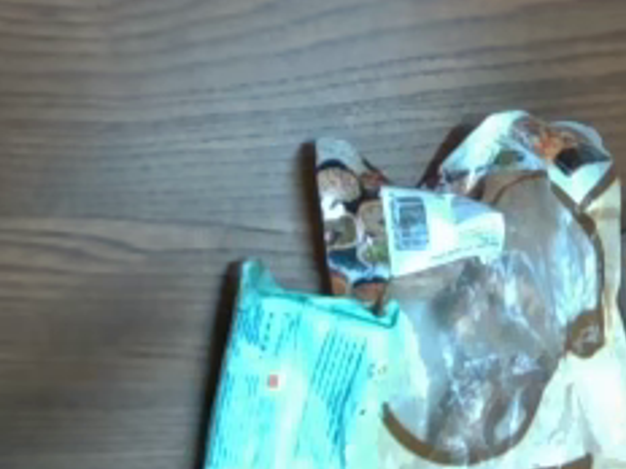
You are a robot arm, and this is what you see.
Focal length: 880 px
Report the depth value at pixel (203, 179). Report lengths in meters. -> 0.380
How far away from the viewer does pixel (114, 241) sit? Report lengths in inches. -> 14.7
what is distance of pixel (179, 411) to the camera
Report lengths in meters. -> 0.381
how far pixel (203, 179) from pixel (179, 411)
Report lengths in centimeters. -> 10.0
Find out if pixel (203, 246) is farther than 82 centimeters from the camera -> no
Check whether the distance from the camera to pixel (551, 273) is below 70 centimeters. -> yes
